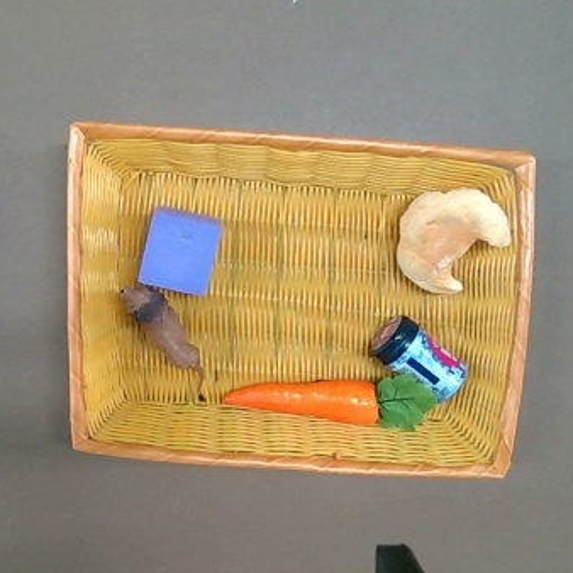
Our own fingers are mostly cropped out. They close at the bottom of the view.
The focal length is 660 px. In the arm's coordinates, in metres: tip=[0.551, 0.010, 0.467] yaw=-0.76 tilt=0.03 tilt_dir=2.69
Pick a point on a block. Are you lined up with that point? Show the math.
Block: pixel (182, 239)
Spot straight below the gripper: (227, 320)
Error right in the picture ≈ -0.035 m
Error up in the picture ≈ 0.076 m
Picture right, in the arm's axes = (cos(yaw), sin(yaw)) = (cos(-0.76), sin(-0.76)) = (0.725, -0.689)
Picture up, in the arm's axes = (-sin(yaw), cos(yaw)) = (0.689, 0.725)
Move = error right × picture right + error up × picture up = -0.035 × (0.725, -0.689) + 0.076 × (0.689, 0.725) = (0.027, 0.079) m
Target = tip + move = (0.551, 0.010) + (0.027, 0.079) = (0.578, 0.089) m
Length of the move = √(0.027² + 0.079²) = 0.083 m
Lined up (within 0.02 m)? 0.083 ≥ 0.02, so no
